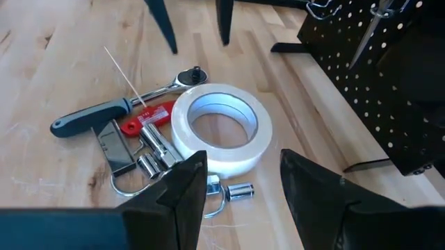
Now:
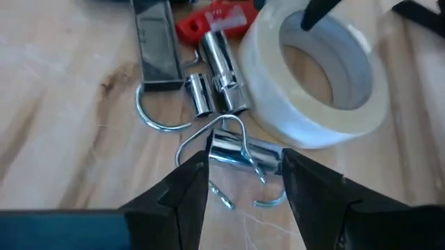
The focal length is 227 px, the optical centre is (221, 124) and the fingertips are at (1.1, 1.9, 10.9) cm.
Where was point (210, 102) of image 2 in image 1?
[155, 167]
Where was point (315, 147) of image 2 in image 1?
[240, 174]
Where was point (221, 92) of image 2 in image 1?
[160, 159]
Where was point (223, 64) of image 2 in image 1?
[157, 142]
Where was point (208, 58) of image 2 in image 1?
[148, 142]
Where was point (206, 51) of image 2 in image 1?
[145, 138]
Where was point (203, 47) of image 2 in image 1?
[142, 137]
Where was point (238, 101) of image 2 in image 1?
[172, 160]
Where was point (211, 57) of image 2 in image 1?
[149, 141]
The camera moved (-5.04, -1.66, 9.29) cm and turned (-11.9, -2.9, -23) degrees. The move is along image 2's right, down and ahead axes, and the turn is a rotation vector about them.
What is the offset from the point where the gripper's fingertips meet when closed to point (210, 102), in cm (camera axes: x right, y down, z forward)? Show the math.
In image 1: (155, 167)
Lens distortion: small
Without the rotation = (155, 167) rotated by (11.9, 2.9, 23) degrees = (165, 94)
Parallax in x = 165 - 210 = -45 px
Pixels from centre = 165 - 221 = -56 px
Depth = (focal length × move right - pixels from centre × move ahead) / parallax = (227 × (-5.04) - (-56) × 9.29) / (-45) = (-1144.08 - (-520.24)) / (-45) = -623.84 / (-45) = 13.9 cm
Right of the camera = (x - centre x) × depth / focal length = (210 - 221) × 13.9 / 227 = -0.7 cm
Down from the camera = (y - centre y) × depth / focal length = (102 - 124) × 13.9 / 227 = -1.3 cm
Offset = (right, down, depth) - fingertips = (-0.7, -1.3, 13.9) - (1.1, 1.9, 10.9) = (-1.8, -3.2, 3.0) cm
Would the fingertips close on that exact spot? no
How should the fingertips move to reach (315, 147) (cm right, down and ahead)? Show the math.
In image 1: (240, 174)
Lens distortion: small
Without the rotation = (240, 174) rotated by (11.9, 2.9, 23) degrees = (239, 133)
Parallax in x = 239 - 315 = -76 px
Pixels from centre = 239 - 221 = 18 px
Depth = (focal length × move right - pixels from centre × move ahead) / parallax = (227 × (-5.04) - 18 × 9.29) / (-76) = (-1144.08 - 167.22) / (-76) = -1311.3 / (-76) = 17.3 cm
Right of the camera = (x - centre x) × depth / focal length = (315 - 221) × 17.3 / 227 = 7.2 cm
Down from the camera = (y - centre y) × depth / focal length = (147 - 124) × 17.3 / 227 = 1.8 cm
Offset = (right, down, depth) - fingertips = (7.2, 1.8, 17.3) - (1.1, 1.9, 10.9) = (6.1, -0.1, 6.4) cm
Would the fingertips close on that exact spot? no
